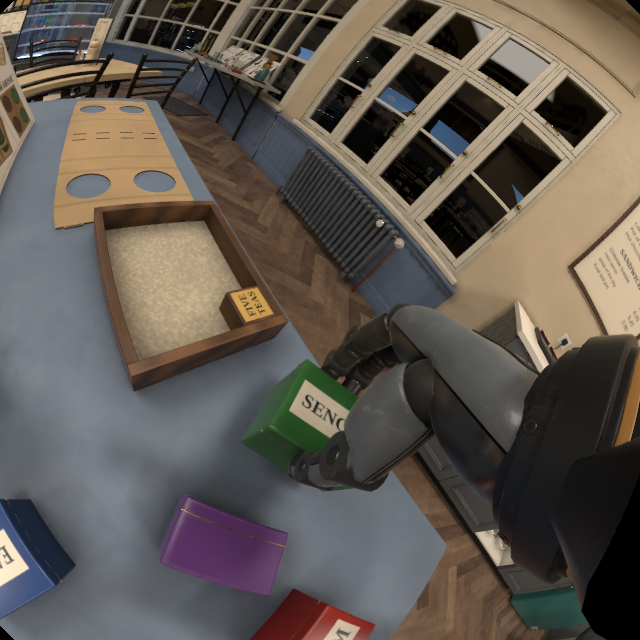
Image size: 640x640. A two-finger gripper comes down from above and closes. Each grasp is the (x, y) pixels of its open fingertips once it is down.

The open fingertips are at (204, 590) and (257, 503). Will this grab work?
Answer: Yes

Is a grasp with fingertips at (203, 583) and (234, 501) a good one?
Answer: Yes

